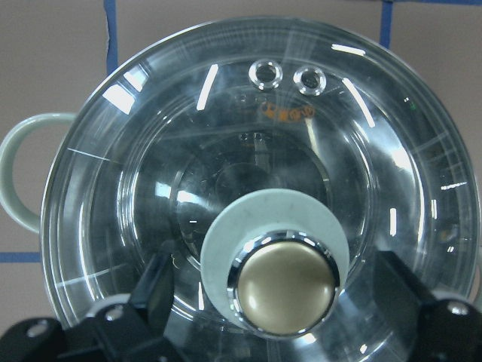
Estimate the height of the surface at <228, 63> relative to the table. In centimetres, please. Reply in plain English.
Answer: Its height is 16.0 cm.
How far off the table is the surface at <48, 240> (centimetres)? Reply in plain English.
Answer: Its height is 13.9 cm.
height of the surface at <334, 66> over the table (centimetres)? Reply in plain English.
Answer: It's 16.2 cm up.
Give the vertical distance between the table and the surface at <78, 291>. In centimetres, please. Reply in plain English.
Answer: It's 13.9 cm up.
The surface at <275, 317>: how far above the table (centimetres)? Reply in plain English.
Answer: It's 19.7 cm up.
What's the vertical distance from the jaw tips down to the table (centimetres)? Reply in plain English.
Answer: The tips are 17.4 cm up.
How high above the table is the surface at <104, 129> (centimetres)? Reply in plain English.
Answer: It's 13.5 cm up.
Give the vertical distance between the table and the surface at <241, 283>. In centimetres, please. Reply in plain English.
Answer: Its height is 19.5 cm.
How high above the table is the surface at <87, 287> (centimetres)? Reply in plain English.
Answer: It's 13.7 cm up.
